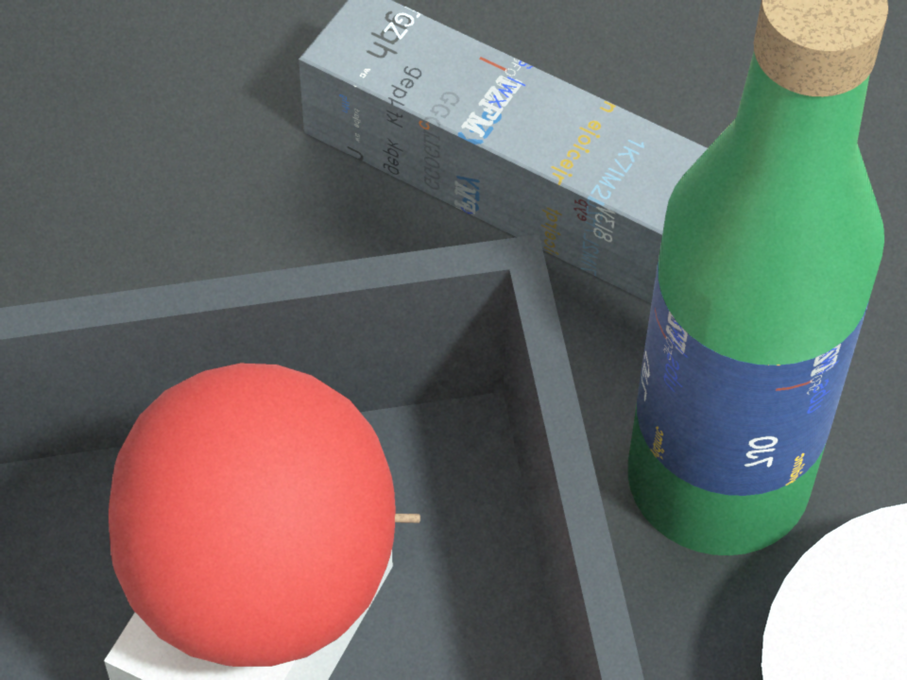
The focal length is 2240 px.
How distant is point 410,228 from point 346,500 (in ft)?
0.691

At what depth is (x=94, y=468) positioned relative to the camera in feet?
2.382

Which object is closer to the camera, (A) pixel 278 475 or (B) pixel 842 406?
(A) pixel 278 475

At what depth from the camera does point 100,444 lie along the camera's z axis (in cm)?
72.7

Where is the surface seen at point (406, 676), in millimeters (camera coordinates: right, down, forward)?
(-14, 103, 688)

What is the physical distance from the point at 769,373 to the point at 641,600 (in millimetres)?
115

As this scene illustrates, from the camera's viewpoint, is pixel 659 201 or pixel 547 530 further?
pixel 659 201

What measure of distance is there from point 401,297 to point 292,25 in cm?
18.4

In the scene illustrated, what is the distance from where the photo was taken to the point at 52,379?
690 millimetres

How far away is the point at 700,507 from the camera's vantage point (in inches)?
27.24

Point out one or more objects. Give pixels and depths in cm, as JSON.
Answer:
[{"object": "box", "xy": [495, 138], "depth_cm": 75.0}]

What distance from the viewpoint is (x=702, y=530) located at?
70.3cm

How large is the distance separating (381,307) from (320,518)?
0.392 ft

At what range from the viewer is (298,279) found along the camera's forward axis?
680 millimetres

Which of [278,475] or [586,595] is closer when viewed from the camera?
[278,475]

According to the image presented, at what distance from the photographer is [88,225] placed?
30.77 inches

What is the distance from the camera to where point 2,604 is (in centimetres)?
70.0

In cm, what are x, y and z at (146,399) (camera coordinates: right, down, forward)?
(-9.7, 1.9, 70.9)
